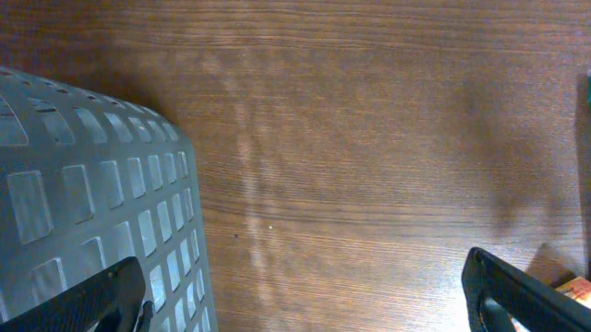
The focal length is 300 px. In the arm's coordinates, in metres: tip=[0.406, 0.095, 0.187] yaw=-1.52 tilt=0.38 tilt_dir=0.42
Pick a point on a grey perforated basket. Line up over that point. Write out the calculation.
Grey perforated basket: pixel (99, 189)
Spot straight below the gripper: (324, 180)
Error right in the image: about -0.104 m
Error up in the image: about 0.016 m (as if seen from straight overhead; perspective puts the point's pixel below the landing spot)
Image right, in the arm's axes = (cos(yaw), sin(yaw)) = (cos(-1.52), sin(-1.52)) = (0.051, -0.999)
Image up, in the arm's axes = (-sin(yaw), cos(yaw)) = (0.999, 0.051)
Move = error right * image right + error up * image up = -0.104 * (0.051, -0.999) + 0.016 * (0.999, 0.051) = (0.011, 0.105) m
Target = tip + move = (0.406, 0.095) + (0.011, 0.105) = (0.417, 0.200) m
Distance to move = sqrt(0.011^2 + 0.105^2) = 0.106 m
Already lined up (within 0.02 m)? 0.106 >= 0.02, so no
